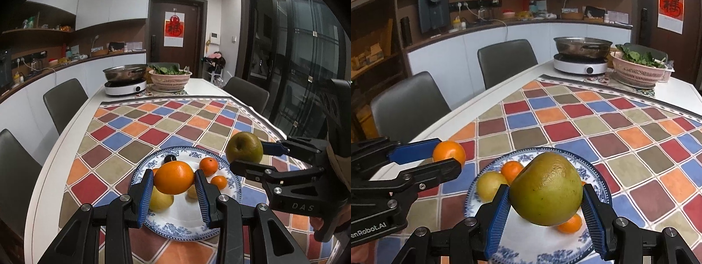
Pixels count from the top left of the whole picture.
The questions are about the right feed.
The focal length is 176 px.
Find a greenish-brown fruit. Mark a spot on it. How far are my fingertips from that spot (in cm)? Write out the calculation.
Where the fingertips would meet: at (547, 189), depth ≈ 12.9 cm
Greenish-brown fruit: at (547, 192), depth ≈ 9.8 cm
Ahead = object depth - fingertip depth = 9.8 - 12.9 = -3.1 cm
Right of the fingertips ≈ 0.0 cm
Down from the fingertips ≈ -0.7 cm
Straight-line distance = sqrt(ahead^2 + right^2 + down^2) = sqrt((-3.1)^2 + 0.0^2 + (-0.7)^2) = 3.2 cm
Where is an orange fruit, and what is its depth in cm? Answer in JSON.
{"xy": [449, 153], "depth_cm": 13.6}
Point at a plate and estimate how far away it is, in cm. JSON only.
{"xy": [543, 260], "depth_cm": 17.6}
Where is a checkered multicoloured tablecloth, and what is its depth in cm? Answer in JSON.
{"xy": [642, 150], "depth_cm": 33.5}
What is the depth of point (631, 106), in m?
0.487
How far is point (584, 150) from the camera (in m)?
0.343
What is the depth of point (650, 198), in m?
0.244
